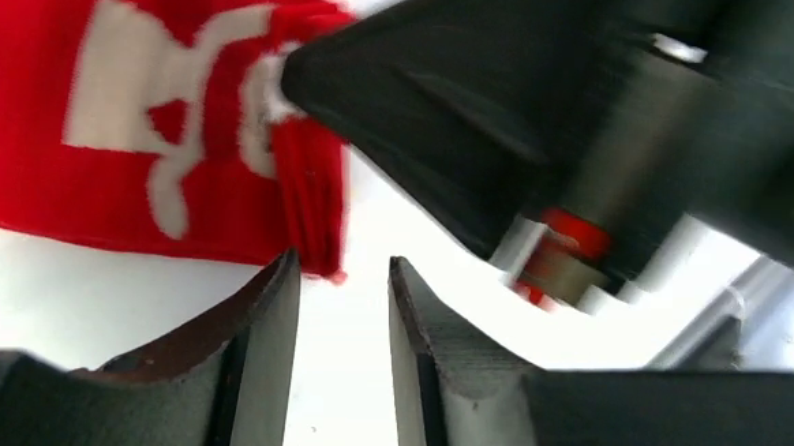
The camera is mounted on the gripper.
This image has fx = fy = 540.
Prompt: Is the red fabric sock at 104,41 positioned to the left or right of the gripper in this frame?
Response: left

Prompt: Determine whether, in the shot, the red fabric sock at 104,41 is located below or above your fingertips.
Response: above

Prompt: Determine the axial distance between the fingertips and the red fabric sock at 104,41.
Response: about 2.5 cm

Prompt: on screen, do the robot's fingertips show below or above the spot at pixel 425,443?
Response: above

